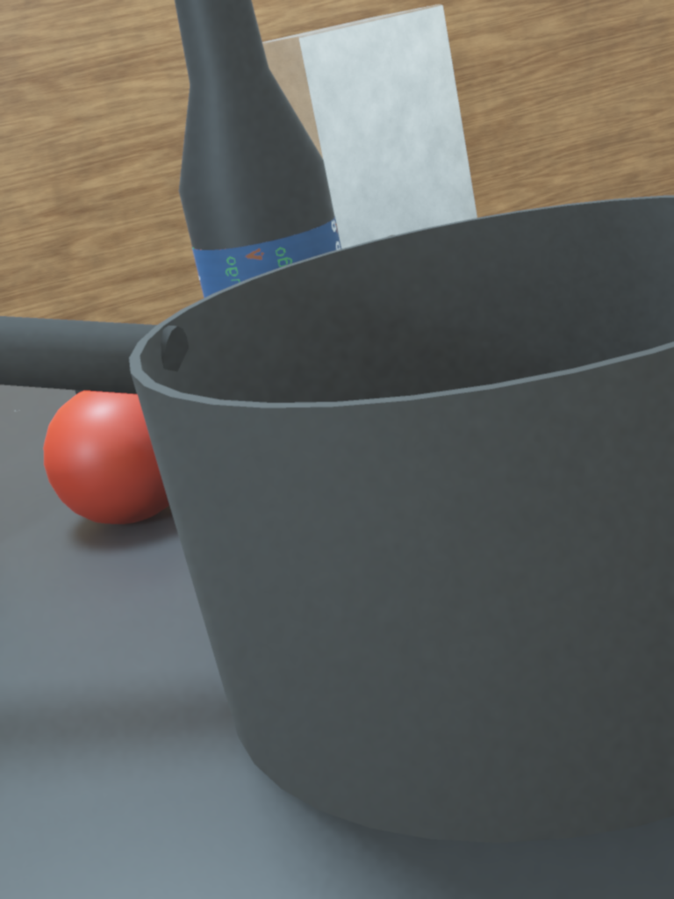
From the camera, pixel (401, 219) is more distant than pixel (281, 149) by 226 cm.
Between pixel (140, 437) and pixel (139, 697), the greater distance from the camera belongs to pixel (140, 437).
The distance separating pixel (281, 149) and pixel (140, 437) is roughly 13 cm.
The camera sees pixel (440, 686) at a depth of 29 cm.
Along the camera's viewing axis, pixel (605, 743) is 29 cm out.
Pixel (425, 812) sits 31 cm from the camera.
